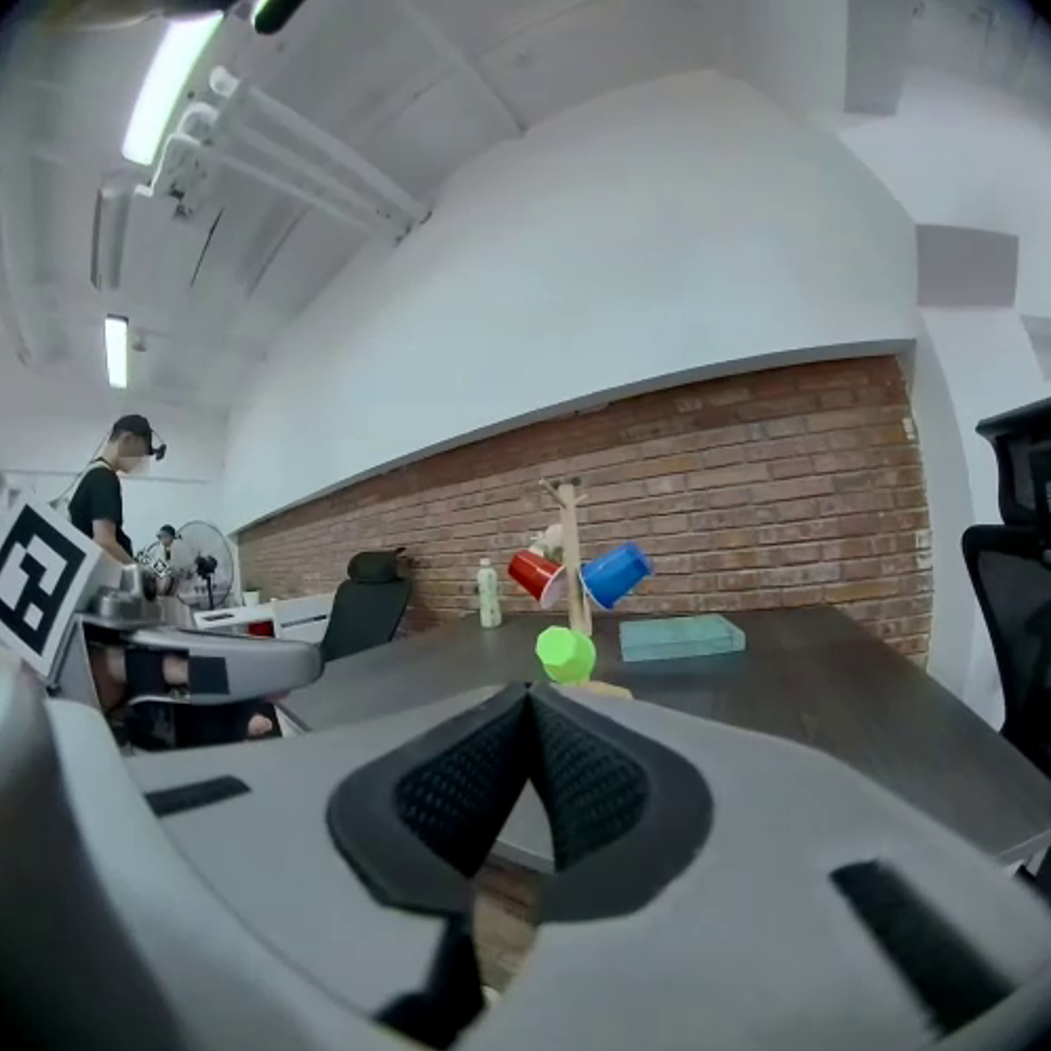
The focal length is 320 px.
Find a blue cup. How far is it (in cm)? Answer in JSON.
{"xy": [611, 576], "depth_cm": 39.9}
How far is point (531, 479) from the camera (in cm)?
113.0
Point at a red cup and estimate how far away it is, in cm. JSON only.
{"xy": [540, 576], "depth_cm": 44.6}
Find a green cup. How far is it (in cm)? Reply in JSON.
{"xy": [563, 651], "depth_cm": 35.3}
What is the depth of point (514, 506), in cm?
116.5
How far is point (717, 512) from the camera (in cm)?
82.6
